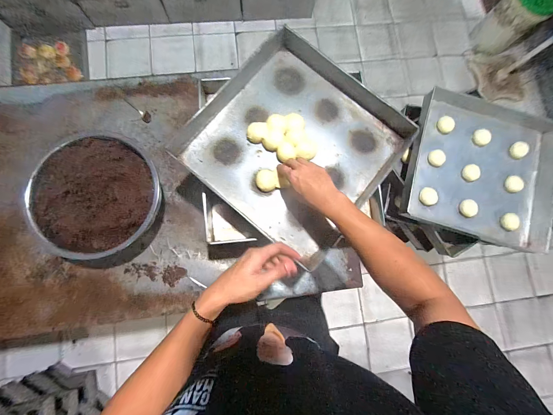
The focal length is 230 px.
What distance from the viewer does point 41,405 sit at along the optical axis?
1.017 meters

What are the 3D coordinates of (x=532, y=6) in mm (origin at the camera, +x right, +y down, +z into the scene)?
(1710, -1338, 1550)

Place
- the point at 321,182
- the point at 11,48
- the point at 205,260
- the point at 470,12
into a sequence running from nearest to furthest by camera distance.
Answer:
1. the point at 321,182
2. the point at 205,260
3. the point at 11,48
4. the point at 470,12

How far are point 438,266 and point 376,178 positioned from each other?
129.5cm

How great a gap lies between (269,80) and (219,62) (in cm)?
130.6

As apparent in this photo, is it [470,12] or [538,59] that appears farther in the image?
[470,12]

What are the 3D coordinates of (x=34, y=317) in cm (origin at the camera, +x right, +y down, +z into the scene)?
(-75.6, 34.5, 72.6)

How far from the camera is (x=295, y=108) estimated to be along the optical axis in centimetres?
63.4

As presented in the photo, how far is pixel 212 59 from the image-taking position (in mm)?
1684

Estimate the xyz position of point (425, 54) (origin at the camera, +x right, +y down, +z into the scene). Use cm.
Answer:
(114.7, -117.8, 178.7)

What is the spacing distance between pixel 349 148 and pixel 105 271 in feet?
2.702

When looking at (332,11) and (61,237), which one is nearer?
(61,237)

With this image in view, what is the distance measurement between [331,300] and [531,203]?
1030 millimetres

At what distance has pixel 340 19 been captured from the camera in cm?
174.8

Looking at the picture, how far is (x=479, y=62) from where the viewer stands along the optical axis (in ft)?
6.015

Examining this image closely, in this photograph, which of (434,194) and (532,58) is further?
(532,58)

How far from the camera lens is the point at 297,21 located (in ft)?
5.763

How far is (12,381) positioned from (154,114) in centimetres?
152.3

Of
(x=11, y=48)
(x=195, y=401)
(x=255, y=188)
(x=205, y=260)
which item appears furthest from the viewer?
(x=11, y=48)

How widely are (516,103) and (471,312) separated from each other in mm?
1582

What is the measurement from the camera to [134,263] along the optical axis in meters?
0.728

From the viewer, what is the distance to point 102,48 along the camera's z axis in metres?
1.645

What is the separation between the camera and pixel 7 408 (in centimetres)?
97.3
